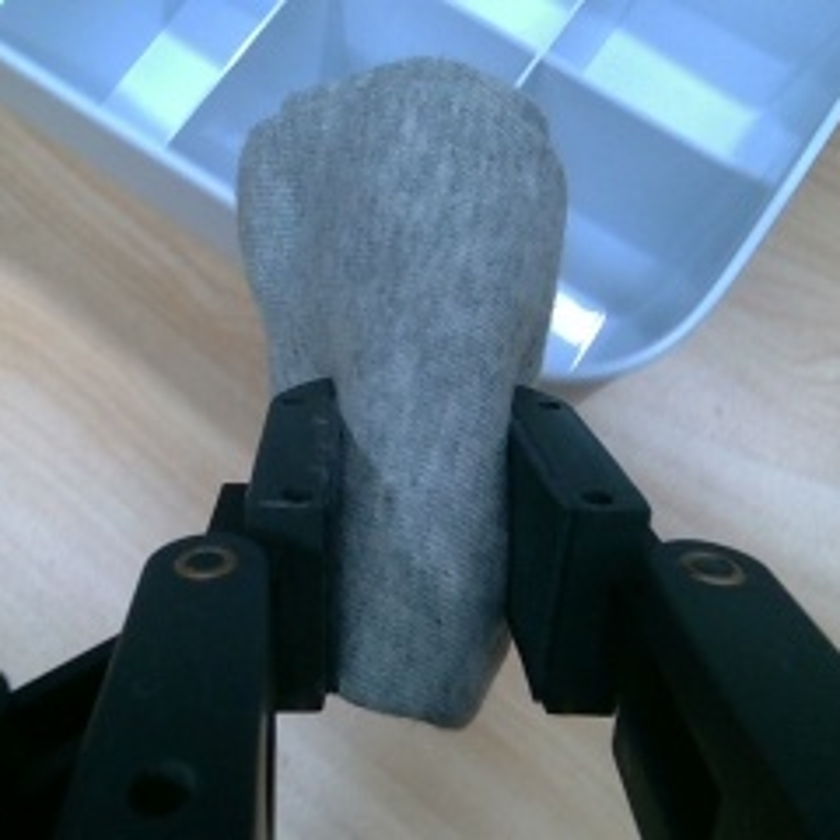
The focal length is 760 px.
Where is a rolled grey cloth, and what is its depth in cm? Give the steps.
Position in the image: (407, 369)
Opposite edges: (402, 61), (402, 715)
Apparent size = 715 - 61 = 654 px
Real size ~ 7.5 cm
Depth = focal length * real size / apparent size = 760 * 7.5 / 654 = 8.7 cm
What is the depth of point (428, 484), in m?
0.084
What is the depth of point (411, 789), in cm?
20.6
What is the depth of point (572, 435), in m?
0.086
